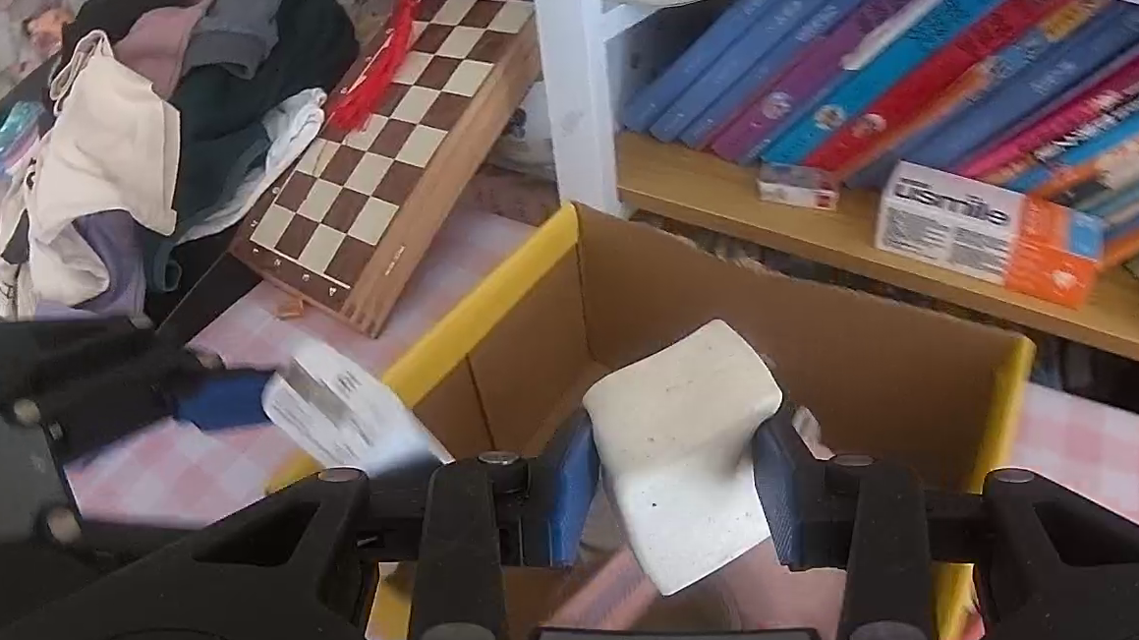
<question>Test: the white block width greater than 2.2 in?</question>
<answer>no</answer>
